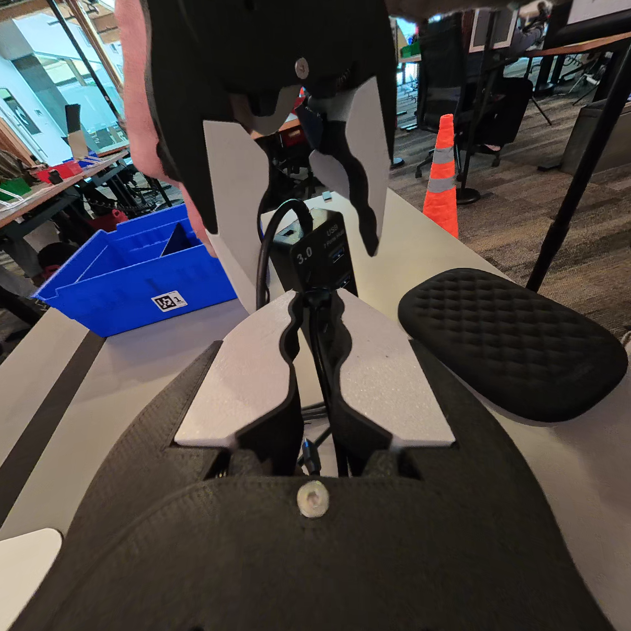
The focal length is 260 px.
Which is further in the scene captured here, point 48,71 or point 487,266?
point 48,71

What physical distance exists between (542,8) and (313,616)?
2.25m

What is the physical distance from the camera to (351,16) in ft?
0.33

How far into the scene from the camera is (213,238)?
0.12m

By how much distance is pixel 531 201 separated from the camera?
1771mm

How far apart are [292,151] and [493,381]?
238.4 centimetres

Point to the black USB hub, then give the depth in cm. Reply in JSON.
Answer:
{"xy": [321, 259], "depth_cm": 15.5}

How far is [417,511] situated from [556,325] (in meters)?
0.28

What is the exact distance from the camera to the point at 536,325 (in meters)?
0.25

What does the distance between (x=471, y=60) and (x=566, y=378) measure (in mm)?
2469

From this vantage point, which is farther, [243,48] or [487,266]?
[487,266]

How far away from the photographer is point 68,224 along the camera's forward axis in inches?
97.26

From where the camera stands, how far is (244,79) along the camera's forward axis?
9.1 centimetres

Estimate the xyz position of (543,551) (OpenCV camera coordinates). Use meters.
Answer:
(0.039, 0.041, 0.046)

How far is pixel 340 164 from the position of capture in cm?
15.4

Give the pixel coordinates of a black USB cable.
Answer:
(319,358)

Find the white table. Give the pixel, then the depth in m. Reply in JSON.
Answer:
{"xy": [136, 358], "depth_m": 0.369}

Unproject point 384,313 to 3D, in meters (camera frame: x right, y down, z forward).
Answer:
(0.086, -0.003, 0.327)

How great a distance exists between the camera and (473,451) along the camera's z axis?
60mm

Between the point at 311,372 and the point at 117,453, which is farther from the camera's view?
the point at 311,372
